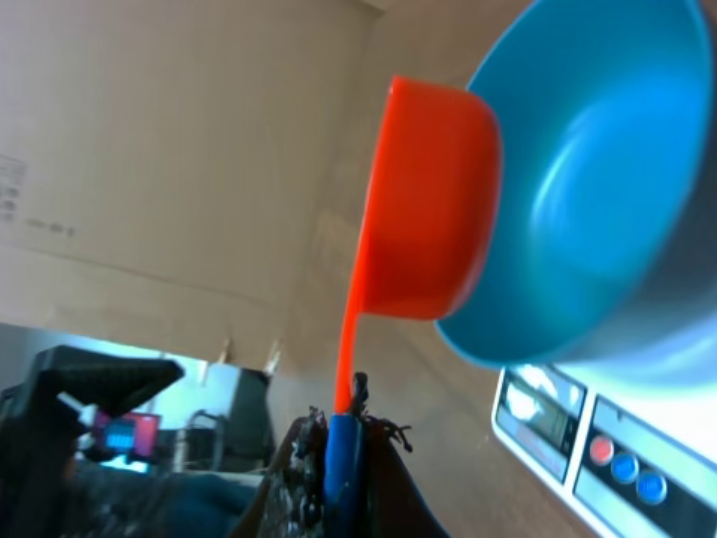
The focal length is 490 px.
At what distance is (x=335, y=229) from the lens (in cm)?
84.3

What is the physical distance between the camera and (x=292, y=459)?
0.072m

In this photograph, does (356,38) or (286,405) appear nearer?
(286,405)

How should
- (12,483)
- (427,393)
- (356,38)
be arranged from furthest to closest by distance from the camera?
(356,38) → (427,393) → (12,483)

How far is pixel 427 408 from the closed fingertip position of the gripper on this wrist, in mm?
351

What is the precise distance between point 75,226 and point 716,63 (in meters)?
0.995

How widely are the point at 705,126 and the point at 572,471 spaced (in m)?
0.190

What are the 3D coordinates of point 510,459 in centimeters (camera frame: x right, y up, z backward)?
(10.0, -12.6, -32.1)

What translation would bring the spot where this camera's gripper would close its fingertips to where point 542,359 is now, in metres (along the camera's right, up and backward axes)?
(0.066, 0.003, -0.075)

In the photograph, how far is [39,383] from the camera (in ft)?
0.928

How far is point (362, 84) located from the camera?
899 mm

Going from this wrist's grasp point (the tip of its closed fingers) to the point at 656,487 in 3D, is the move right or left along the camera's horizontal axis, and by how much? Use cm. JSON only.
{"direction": "right", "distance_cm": 12.9}

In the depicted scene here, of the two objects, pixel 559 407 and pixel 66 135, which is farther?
pixel 66 135

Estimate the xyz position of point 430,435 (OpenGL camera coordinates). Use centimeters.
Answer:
(6.2, -14.3, -41.6)

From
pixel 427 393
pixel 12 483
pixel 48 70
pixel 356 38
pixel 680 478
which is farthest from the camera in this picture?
pixel 356 38

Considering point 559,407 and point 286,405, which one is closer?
point 559,407

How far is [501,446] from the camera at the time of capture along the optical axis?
332mm

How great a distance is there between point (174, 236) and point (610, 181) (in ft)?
2.817

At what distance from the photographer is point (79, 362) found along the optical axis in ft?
0.958

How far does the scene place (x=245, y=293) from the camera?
1.017m

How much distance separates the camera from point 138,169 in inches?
35.27

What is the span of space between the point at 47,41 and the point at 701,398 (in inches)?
39.16

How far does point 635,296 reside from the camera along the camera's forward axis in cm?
14.5

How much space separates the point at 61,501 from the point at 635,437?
1.025ft

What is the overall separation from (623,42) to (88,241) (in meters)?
0.944

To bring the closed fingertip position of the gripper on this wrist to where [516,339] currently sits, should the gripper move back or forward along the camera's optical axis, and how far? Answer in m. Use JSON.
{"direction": "forward", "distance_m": 0.136}

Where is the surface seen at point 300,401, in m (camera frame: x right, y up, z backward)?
(-0.094, -0.217, -0.797)
